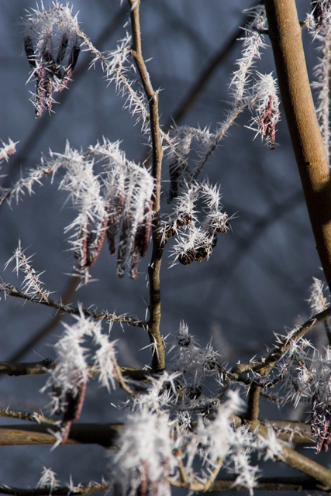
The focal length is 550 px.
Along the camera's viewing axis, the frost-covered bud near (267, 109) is 264 mm out.
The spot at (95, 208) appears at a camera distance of 208 mm.
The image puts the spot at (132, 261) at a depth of 208 mm.
